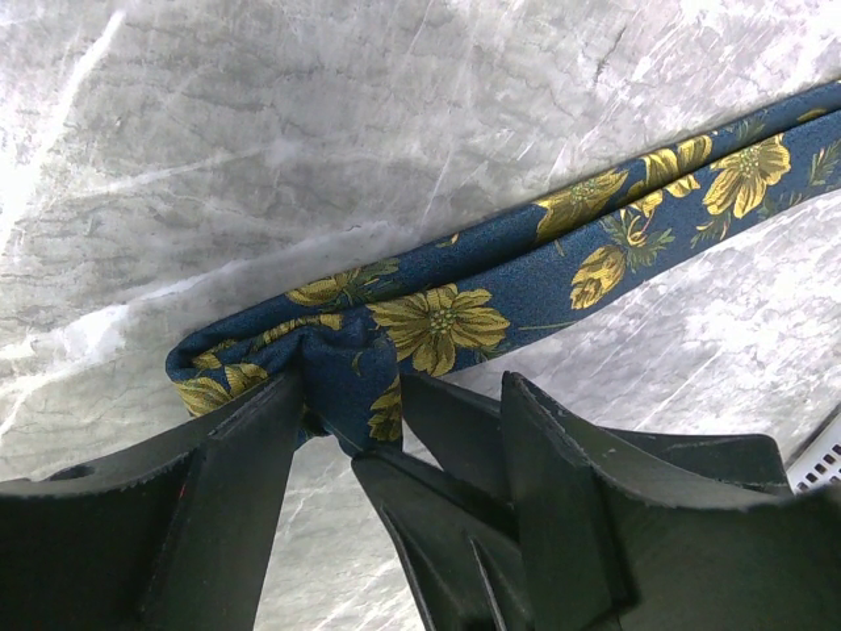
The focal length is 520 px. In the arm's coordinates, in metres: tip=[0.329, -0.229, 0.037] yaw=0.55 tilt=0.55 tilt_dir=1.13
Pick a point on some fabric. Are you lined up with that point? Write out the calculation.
Fabric: at (477, 295)
Spot straight below the gripper: (398, 379)
Offset right in the picture ≈ 0.035 m
Offset up in the picture ≈ 0.013 m
Picture right, in the arm's axes = (cos(yaw), sin(yaw)) = (cos(0.55), sin(0.55)) = (0.853, 0.523)
Picture up, in the arm's axes = (-sin(yaw), cos(yaw)) = (-0.523, 0.853)
Move = offset right × picture right + offset up × picture up = 0.035 × (0.853, 0.523) + 0.013 × (-0.523, 0.853) = (0.023, 0.029) m
New position = tip + move = (0.329, -0.229) + (0.023, 0.029) = (0.352, -0.200) m
Length of the move = √(0.023² + 0.029²) = 0.037 m
Lined up (within 0.02 m)? 0.037 ≥ 0.02, so no
